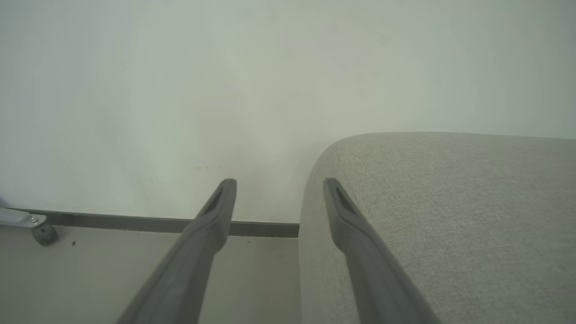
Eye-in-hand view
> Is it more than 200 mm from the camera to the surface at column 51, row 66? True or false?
true
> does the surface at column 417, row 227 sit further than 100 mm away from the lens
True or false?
true
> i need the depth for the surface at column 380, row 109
409 mm
